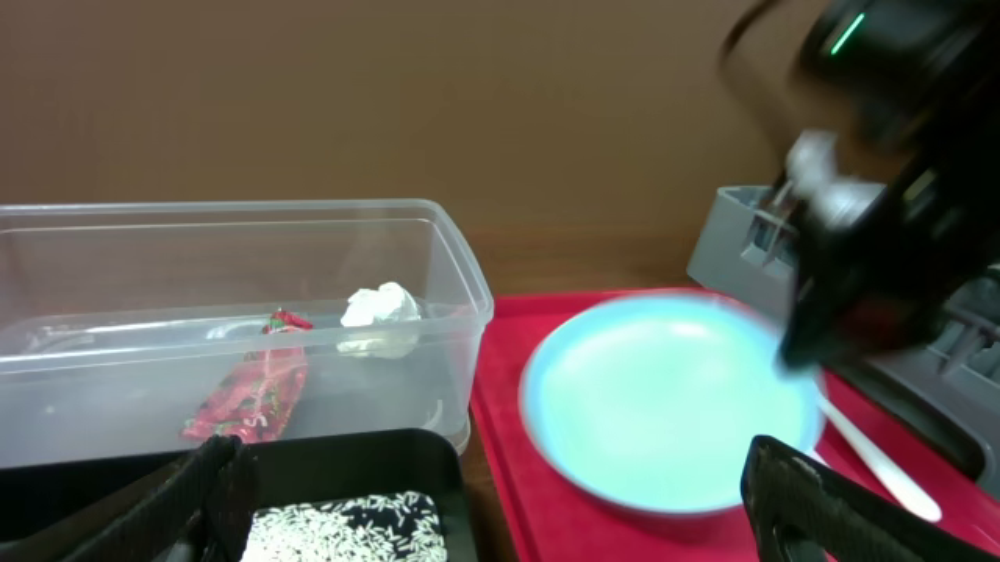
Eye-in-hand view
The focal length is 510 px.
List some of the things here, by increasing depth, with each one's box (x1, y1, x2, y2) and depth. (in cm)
red patterned packet: [181, 309, 312, 443]; 25.2 cm
black tray: [0, 429, 477, 562]; 27.3 cm
red placemat: [472, 292, 1000, 562]; 28.1 cm
white plastic utensil: [820, 398, 942, 523]; 32.1 cm
crumpled white paper: [338, 283, 420, 359]; 36.2 cm
light blue plate: [520, 290, 823, 515]; 37.4 cm
clear plastic container: [0, 200, 492, 467]; 38.4 cm

